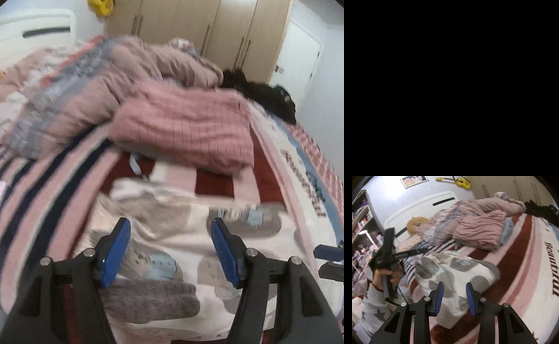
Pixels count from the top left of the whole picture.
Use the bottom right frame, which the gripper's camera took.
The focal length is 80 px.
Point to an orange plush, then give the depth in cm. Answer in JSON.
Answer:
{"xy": [415, 223], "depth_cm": 94.9}

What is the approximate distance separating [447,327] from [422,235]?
33.51 inches

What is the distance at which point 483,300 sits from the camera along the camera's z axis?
7.4 centimetres

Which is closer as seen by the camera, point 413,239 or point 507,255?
point 507,255

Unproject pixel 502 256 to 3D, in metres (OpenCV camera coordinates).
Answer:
(0.171, -0.028, 0.240)

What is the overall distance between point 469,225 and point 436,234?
0.32m

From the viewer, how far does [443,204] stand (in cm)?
114.7

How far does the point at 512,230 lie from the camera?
34.2 centimetres

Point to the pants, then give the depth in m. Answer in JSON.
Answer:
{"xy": [455, 271], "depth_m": 0.215}

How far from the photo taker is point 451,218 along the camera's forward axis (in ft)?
2.02

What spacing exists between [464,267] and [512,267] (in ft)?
0.48

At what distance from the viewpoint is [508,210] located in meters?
0.46

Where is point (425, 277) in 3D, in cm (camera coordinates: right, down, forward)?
(-8.9, 4.2, 23.4)

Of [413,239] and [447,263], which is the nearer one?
[447,263]

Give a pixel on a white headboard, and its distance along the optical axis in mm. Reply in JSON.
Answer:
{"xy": [419, 205], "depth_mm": 938}

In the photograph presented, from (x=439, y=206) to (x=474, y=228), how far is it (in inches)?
47.82

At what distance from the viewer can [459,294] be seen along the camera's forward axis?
0.527 ft

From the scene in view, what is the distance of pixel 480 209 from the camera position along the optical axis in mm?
503

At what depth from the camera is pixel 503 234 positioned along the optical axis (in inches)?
10.22

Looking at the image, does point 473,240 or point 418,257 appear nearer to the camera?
point 473,240
